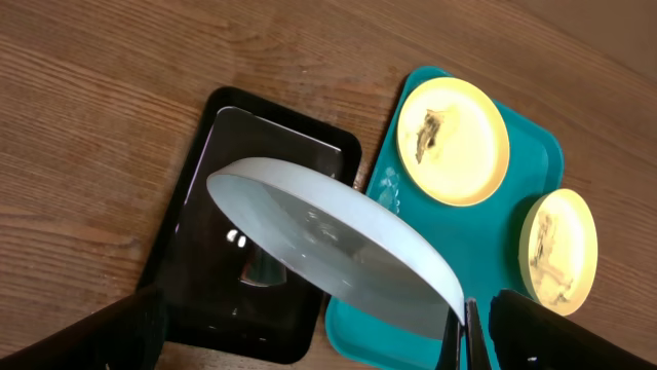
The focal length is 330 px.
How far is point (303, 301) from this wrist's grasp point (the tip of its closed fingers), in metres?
0.323

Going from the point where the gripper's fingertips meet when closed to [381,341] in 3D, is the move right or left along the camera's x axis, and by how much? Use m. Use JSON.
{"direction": "right", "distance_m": 0.067}

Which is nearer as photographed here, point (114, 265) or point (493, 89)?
point (114, 265)

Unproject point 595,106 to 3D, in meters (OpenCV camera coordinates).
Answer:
(0.482, -0.144, 0.598)

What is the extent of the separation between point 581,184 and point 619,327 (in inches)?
9.61

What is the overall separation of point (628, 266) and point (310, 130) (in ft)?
1.982

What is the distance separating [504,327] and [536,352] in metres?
0.012

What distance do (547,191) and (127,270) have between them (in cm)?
59.4

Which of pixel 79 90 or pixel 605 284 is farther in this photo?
pixel 605 284

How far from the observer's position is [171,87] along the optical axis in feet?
1.266

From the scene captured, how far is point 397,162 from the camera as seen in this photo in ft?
1.508

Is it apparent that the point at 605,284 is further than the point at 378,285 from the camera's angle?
Yes

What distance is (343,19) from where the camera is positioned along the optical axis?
0.464m

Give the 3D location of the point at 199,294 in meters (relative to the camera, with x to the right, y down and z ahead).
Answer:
(-0.144, 0.120, 0.367)

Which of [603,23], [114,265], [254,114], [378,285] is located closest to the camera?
[378,285]

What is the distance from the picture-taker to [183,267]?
0.365m

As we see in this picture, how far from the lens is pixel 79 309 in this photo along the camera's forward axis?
0.334m

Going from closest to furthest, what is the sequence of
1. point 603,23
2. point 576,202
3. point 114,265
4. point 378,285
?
1. point 378,285
2. point 114,265
3. point 576,202
4. point 603,23

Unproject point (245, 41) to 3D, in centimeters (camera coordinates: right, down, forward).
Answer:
(-10.6, -18.2, 41.9)

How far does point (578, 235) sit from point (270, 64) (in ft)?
1.778

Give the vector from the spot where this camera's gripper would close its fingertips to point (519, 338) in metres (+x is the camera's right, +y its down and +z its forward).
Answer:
(0.048, 0.004, -0.014)

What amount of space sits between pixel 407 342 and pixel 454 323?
30.8 centimetres

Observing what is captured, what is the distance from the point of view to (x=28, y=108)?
1.119ft

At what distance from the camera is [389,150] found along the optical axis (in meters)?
0.457

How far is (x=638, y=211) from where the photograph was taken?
599mm

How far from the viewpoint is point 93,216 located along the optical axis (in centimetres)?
34.7

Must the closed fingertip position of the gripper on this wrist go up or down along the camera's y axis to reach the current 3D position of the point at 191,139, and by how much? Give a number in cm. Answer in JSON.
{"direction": "up", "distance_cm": 8.8}
